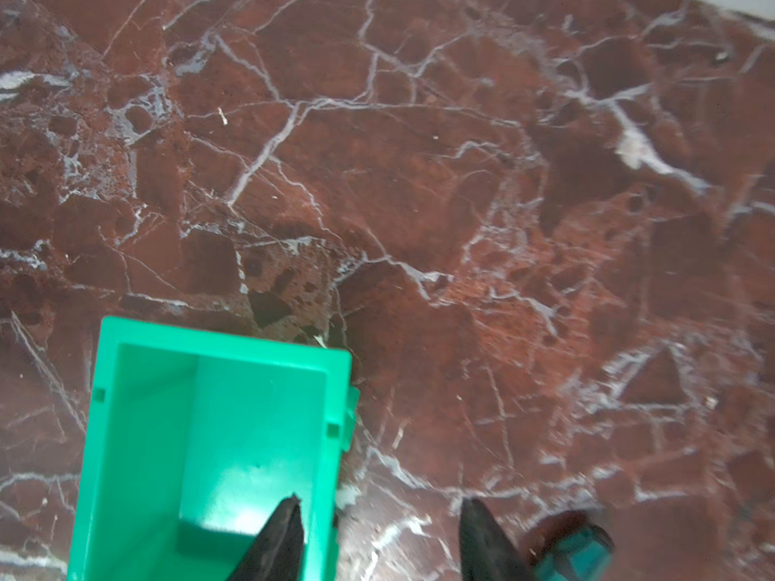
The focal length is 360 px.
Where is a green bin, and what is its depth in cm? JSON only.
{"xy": [223, 416], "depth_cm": 24.8}
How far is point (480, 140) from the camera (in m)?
0.245
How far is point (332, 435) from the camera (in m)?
0.171
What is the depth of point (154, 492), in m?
0.220
